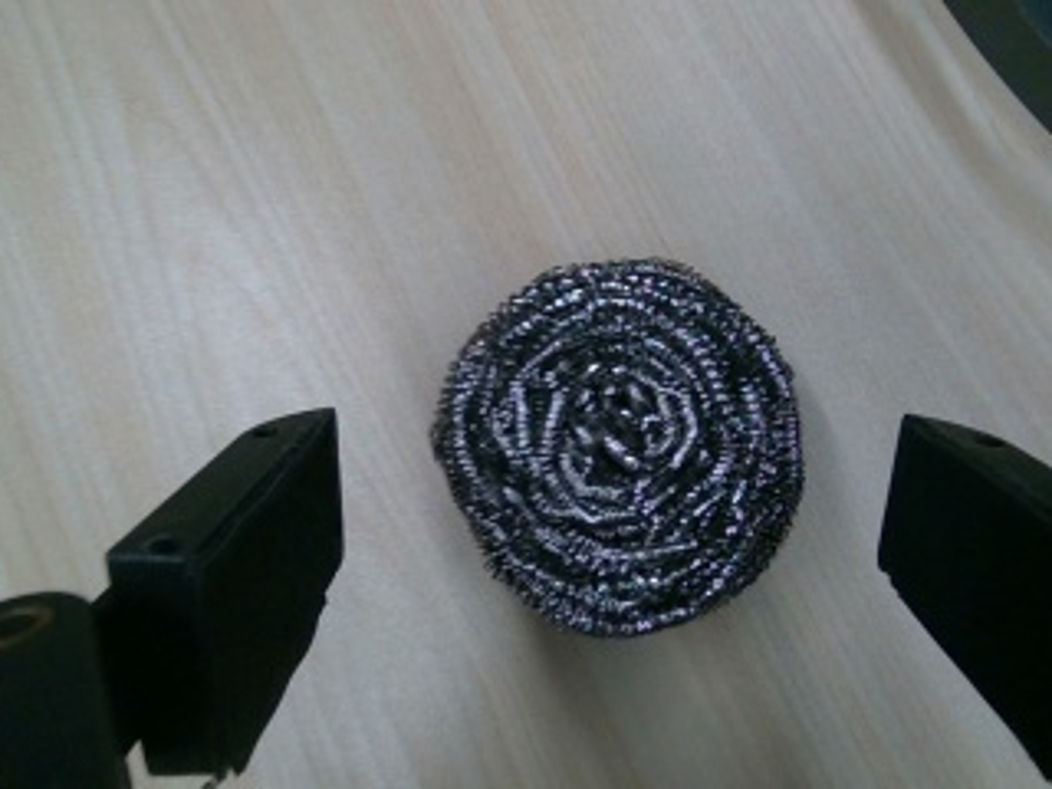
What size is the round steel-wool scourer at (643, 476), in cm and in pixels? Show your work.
Physical size ~ 5.7 cm
Endpoints: (546, 273), (706, 608)
Apparent size = sqrt((706 - 546)**2 + (608 - 273)**2) = 371 px
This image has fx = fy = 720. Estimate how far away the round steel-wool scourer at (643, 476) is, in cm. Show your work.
Depth = focal length * physical size / apparent size = 720 * 5.7 / 371 = 11.1 cm
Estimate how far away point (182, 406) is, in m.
0.149
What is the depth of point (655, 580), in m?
0.106
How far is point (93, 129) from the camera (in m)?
0.156
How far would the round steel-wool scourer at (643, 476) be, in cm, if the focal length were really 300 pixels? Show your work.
Depth = focal length * physical size / apparent size = 300 * 5.7 / 371 = 4.6 cm
